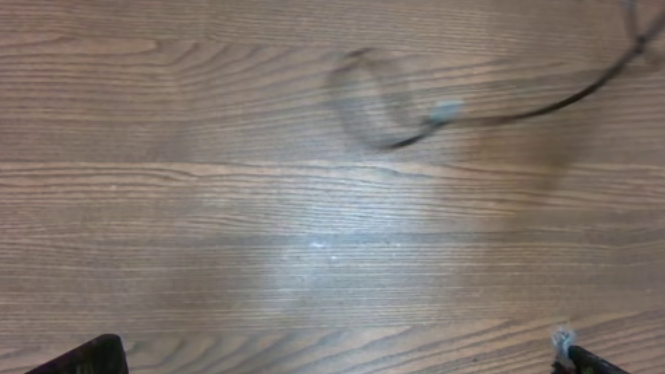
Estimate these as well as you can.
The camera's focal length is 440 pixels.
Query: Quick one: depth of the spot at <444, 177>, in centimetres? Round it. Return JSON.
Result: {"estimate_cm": 45}
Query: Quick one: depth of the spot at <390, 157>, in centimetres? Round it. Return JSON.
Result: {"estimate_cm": 45}
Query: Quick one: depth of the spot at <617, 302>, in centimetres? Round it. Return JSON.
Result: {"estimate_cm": 45}
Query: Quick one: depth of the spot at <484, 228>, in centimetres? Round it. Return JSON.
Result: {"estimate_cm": 45}
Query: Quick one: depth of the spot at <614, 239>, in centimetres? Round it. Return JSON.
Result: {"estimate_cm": 47}
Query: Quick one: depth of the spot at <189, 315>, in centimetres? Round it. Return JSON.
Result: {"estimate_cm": 39}
